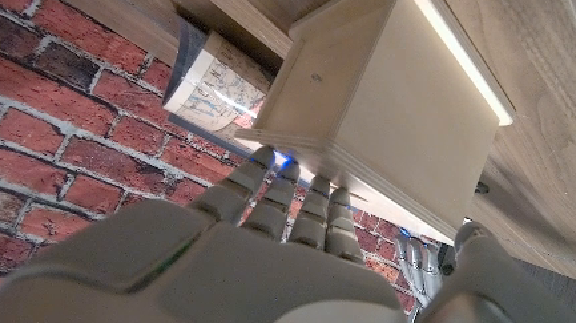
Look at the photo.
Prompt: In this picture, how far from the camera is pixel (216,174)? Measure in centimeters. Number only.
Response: 81.2

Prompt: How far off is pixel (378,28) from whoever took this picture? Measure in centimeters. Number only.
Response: 13.9

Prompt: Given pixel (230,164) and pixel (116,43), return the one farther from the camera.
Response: pixel (230,164)

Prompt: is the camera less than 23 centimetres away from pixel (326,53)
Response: yes

